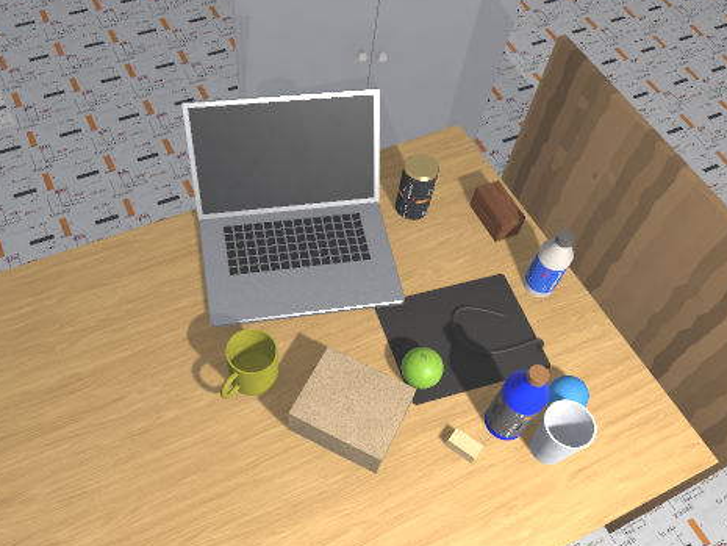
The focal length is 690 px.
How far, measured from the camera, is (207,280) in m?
1.23

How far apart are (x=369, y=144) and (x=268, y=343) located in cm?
43.9

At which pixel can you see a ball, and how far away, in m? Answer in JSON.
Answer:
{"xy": [569, 390], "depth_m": 1.124}

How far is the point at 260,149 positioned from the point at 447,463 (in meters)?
0.65

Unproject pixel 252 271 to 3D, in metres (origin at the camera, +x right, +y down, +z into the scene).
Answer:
(-0.203, -0.003, 1.253)

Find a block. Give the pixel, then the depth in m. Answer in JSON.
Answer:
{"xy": [463, 445], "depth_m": 1.094}

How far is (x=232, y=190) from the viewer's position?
1297 millimetres

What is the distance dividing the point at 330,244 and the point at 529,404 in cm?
48.7

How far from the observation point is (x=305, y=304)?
48.27 inches

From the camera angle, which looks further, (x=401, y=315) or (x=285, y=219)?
(x=285, y=219)

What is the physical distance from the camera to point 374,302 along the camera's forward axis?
1.24 m

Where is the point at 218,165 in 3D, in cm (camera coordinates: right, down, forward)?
(-26.7, -19.7, 127.0)

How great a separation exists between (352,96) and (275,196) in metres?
0.23

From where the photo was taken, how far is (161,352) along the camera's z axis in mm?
1156

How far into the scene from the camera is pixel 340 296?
124.3 centimetres

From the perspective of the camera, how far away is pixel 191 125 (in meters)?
1.23

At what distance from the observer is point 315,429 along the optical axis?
3.438 ft
